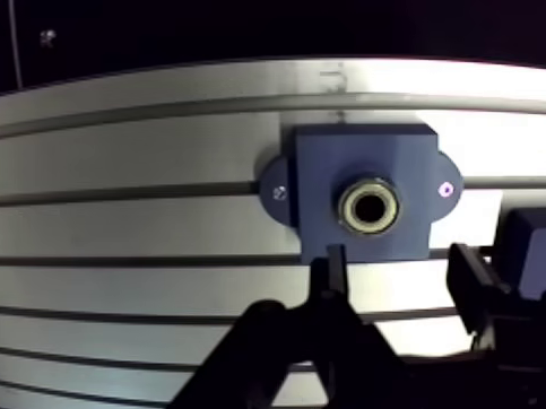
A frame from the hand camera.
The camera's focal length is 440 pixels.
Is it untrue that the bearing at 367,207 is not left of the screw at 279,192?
No
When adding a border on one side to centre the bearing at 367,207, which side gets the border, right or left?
Right
